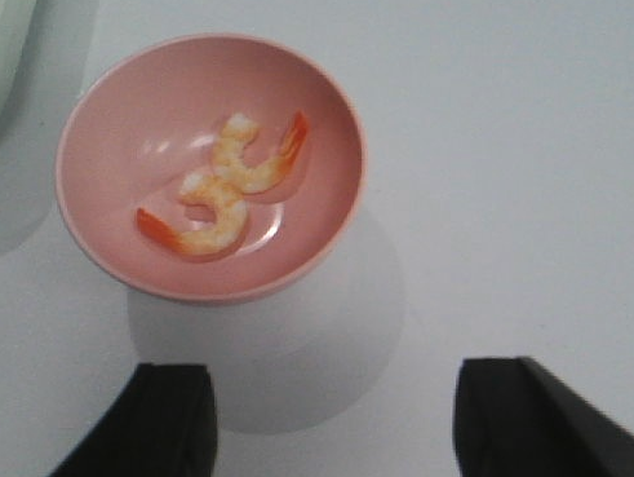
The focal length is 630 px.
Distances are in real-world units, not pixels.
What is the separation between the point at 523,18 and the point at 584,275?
167 millimetres

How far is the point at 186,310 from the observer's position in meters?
0.314

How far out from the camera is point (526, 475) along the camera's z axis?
0.279 feet

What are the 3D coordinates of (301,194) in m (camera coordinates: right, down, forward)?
(-0.008, -0.022, 0.320)

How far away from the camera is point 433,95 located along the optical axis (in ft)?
1.198

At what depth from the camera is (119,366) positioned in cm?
30.2

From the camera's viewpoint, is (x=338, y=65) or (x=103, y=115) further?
(x=338, y=65)

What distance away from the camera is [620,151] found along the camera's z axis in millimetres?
351

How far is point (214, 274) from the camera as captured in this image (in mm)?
308

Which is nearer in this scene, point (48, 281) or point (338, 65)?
point (48, 281)

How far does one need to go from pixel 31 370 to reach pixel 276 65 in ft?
0.607

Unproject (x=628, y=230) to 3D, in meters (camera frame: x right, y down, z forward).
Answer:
(0.162, -0.004, 0.332)

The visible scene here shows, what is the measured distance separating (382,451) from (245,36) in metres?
0.203

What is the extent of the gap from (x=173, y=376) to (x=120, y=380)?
8.01 inches

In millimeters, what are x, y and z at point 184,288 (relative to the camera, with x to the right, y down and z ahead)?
(-61, 23, 294)

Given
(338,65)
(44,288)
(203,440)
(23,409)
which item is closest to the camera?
(203,440)

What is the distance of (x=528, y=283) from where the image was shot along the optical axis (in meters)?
0.320

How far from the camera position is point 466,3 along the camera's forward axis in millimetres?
393

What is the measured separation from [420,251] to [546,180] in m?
0.082

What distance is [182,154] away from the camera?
0.328m

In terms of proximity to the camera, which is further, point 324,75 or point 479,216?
point 479,216

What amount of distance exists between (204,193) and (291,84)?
0.069m

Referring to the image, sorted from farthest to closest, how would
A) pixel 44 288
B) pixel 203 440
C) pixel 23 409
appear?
pixel 44 288, pixel 23 409, pixel 203 440
